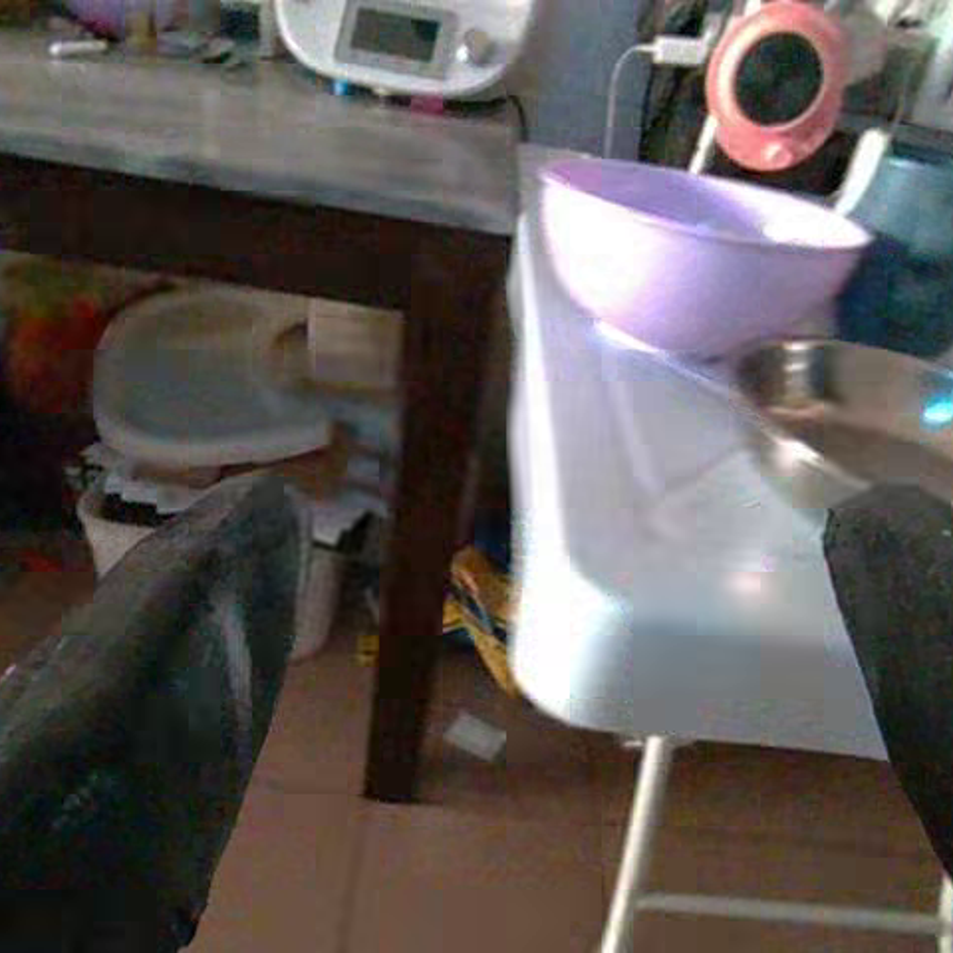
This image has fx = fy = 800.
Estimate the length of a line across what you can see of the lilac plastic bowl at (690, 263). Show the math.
Physical span ≈ 11.4 cm
Endpoints: (547, 237), (837, 291)
Span in the image = √((837 − 547)² + (291 − 237)²) = 295 px
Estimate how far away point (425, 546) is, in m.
0.695
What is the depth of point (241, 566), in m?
0.080
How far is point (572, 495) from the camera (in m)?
0.229
